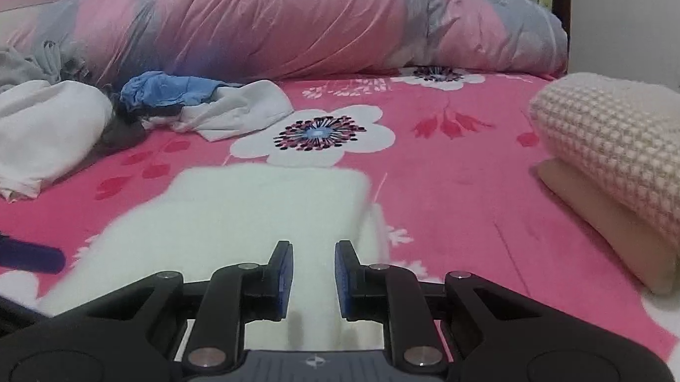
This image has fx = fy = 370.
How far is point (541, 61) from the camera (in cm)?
81.3
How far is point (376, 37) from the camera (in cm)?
77.5
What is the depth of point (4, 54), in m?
0.579
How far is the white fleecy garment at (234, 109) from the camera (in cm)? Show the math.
Real size ≈ 22.6 cm
Opposite edges: (168, 124), (288, 98)
Size in pixels = √((288 - 168)² + (124 - 98)²) = 123 px
Depth = focal length × real size / size in pixels = 370 × 22.6 / 123 = 68.0 cm
